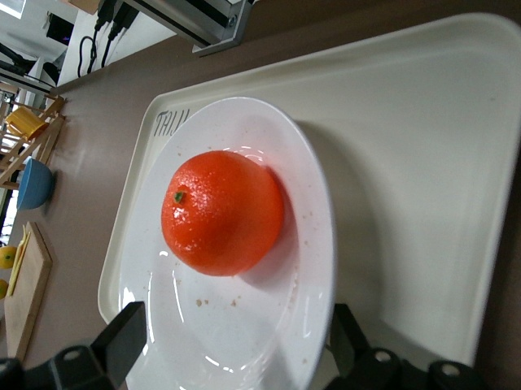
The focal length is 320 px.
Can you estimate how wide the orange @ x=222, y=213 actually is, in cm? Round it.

7

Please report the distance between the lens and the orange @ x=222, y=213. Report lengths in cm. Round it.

16

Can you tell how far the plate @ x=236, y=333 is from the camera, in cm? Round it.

20

